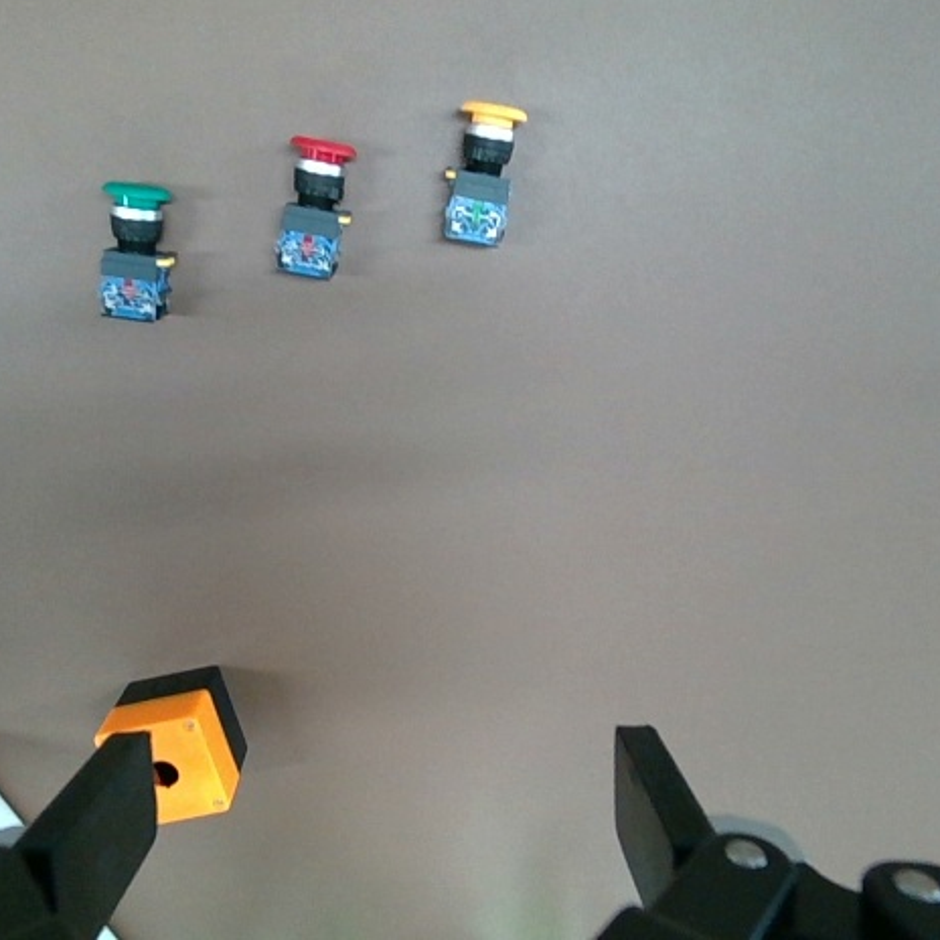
Query: what's the side-to-side gap from the fingers to the green-capped button
In mm, please.
Result: left by 159
Query: tcp to the green-capped button along the approach axis, how far
In mm, please. Number only.
Result: 303
Query: Looking at the wrist feed, should the fingers be moved up or down to point at the green-capped button?
Result: up
